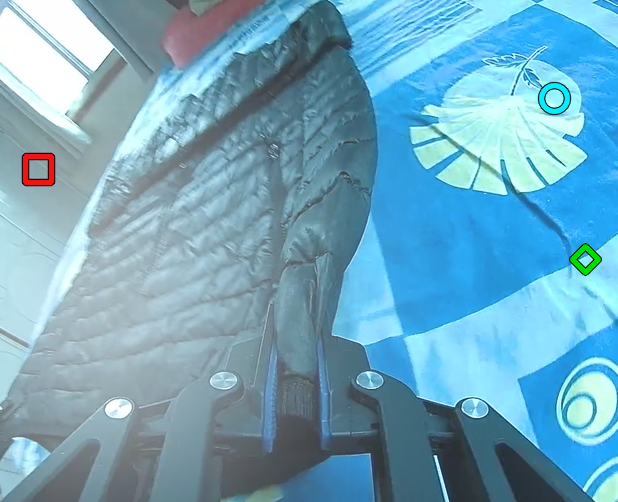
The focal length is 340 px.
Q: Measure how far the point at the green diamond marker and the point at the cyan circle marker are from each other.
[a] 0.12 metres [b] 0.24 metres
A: [a] 0.12 metres
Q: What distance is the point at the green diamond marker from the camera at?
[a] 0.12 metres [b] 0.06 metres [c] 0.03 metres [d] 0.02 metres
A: [a] 0.12 metres
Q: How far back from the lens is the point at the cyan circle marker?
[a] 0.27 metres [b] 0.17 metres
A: [b] 0.17 metres
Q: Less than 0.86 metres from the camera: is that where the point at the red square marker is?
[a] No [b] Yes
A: [a] No
